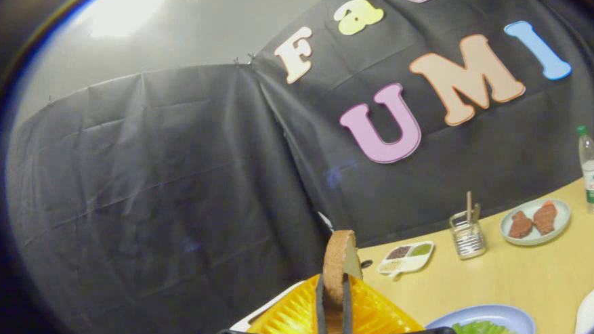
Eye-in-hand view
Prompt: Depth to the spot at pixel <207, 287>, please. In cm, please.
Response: 64.6

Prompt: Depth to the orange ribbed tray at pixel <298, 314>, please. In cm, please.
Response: 8.3

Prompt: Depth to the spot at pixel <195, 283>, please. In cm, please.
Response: 63.0

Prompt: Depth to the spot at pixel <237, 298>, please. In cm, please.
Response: 68.3

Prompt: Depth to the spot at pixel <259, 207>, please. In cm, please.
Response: 94.5

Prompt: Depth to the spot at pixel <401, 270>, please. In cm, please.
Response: 48.4

